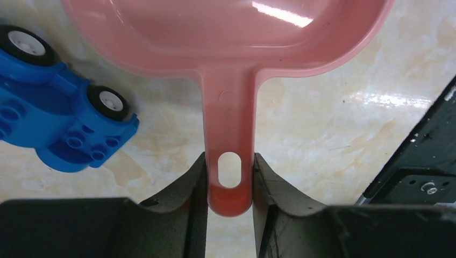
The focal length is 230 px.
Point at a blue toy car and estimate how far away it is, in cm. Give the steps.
Pixel: (59, 123)
Edge pixels: (19, 146), (73, 71)
Size in the image = √((73 - 19)² + (146 - 71)²) = 92 px
Real size ≈ 5.0 cm
Depth = focal length · real size / size in the image = 230 · 5.0 / 92 = 12.5 cm
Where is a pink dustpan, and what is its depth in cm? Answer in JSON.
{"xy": [226, 64], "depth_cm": 10.6}
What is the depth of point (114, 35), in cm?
10.9
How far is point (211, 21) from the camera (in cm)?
11.8
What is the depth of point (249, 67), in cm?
10.6
